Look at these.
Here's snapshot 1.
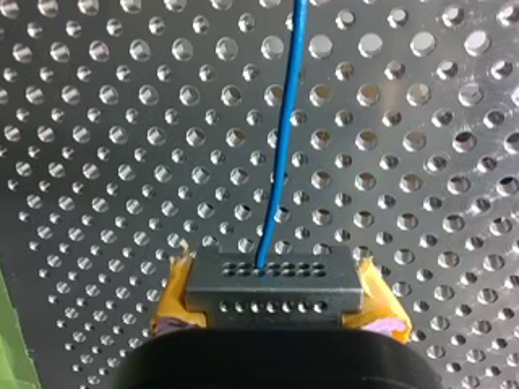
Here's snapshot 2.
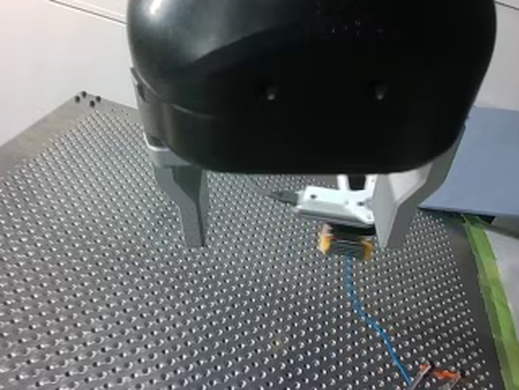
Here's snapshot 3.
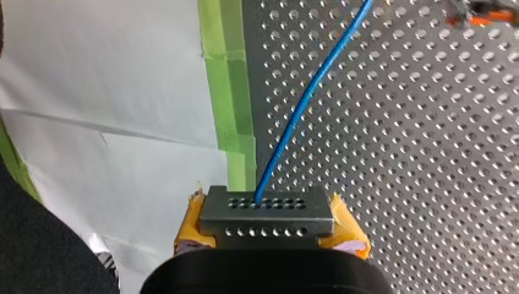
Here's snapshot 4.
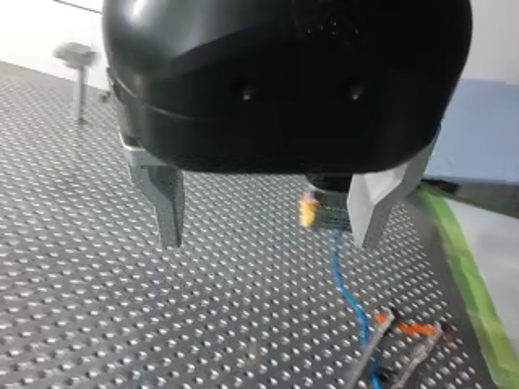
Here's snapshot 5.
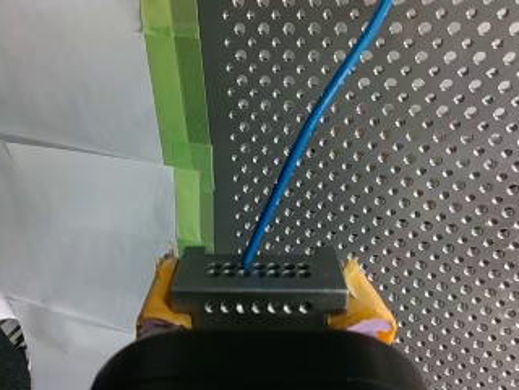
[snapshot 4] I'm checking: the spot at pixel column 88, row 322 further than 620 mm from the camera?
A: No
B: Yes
A
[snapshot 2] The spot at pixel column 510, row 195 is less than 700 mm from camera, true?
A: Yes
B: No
B
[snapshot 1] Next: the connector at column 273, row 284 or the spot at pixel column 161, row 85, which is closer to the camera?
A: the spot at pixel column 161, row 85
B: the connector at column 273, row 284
B
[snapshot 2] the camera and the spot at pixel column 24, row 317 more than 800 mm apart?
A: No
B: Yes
A
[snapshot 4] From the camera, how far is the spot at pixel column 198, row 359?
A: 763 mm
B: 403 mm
B
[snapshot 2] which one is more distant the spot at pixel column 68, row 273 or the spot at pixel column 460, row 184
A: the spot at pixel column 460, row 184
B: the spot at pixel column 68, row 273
A
